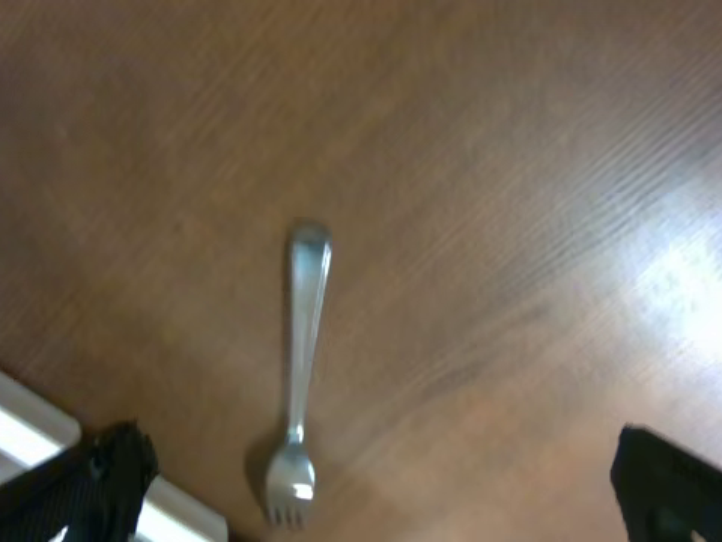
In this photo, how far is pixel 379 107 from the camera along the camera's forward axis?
230mm

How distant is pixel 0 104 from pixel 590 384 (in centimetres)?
33.3

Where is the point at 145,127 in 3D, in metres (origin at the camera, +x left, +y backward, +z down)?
(0.102, -0.232, -0.068)

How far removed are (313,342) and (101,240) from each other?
119mm

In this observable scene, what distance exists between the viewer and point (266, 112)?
0.230 meters

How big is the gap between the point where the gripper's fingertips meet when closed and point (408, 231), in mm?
163

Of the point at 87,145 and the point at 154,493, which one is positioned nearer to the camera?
the point at 87,145

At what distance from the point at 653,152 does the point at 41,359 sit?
33.6 cm

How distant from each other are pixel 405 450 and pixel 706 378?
17.9 centimetres

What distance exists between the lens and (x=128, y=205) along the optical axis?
0.795 ft

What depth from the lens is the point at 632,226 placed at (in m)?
0.248

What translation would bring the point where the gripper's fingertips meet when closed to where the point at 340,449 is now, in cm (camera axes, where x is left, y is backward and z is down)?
(1.4, -18.9, 6.9)

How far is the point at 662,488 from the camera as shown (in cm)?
7.7

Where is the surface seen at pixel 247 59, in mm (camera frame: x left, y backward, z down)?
(52, -223, -97)

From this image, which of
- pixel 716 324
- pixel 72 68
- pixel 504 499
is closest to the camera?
pixel 72 68

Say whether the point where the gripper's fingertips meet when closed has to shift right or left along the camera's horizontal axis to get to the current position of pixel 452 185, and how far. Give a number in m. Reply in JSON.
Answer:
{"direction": "right", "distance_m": 0.042}

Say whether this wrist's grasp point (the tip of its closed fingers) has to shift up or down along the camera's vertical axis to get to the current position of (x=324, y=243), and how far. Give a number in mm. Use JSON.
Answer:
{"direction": "up", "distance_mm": 49}

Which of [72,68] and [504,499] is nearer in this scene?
[72,68]

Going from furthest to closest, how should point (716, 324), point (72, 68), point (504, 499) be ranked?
1. point (504, 499)
2. point (716, 324)
3. point (72, 68)

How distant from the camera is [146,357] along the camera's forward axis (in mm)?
266

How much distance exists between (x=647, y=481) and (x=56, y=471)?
0.309ft

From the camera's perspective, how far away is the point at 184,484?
289mm

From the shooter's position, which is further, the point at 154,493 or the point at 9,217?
the point at 154,493

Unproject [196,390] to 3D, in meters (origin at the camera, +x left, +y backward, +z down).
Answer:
(0.091, -0.272, 0.066)

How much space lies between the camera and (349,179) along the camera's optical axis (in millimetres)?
240

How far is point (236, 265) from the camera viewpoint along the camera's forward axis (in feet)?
0.826

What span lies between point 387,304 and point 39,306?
0.593ft
